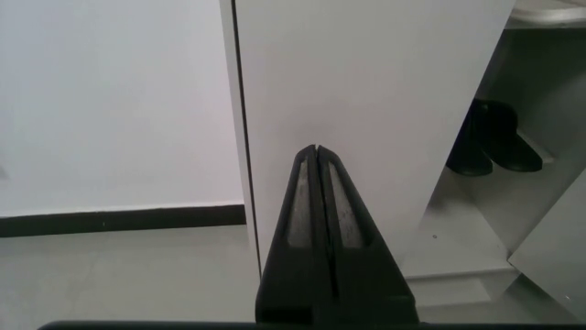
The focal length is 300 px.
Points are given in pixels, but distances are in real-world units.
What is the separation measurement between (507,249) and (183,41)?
2.230 feet

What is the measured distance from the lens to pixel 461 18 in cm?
24.2

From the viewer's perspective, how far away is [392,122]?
0.30m

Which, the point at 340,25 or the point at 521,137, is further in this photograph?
the point at 521,137

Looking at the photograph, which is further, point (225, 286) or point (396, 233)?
point (225, 286)

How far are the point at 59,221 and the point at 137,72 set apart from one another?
440mm

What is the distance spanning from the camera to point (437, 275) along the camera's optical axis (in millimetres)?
524

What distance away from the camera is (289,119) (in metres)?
0.28

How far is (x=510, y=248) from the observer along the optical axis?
545 mm

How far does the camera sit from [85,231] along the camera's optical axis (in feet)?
2.34

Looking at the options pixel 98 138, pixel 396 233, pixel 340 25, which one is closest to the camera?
pixel 340 25

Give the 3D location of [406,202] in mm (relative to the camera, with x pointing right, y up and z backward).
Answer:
(144, -42, -380)

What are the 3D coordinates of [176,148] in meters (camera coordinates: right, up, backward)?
(-0.235, 0.041, -0.604)

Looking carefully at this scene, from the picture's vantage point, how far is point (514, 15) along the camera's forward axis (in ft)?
0.96

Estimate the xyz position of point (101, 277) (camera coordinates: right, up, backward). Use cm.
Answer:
(-41.4, -23.4, -64.3)

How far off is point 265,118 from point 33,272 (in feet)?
2.33

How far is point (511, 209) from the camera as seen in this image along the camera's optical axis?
1.763 feet

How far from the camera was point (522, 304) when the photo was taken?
622mm

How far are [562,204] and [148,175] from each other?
2.400ft

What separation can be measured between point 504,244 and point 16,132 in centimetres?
93.6

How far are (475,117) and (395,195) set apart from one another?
0.825ft

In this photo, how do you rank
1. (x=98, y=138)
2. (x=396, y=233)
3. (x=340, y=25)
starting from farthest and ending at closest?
(x=98, y=138), (x=396, y=233), (x=340, y=25)

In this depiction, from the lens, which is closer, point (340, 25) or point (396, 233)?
point (340, 25)
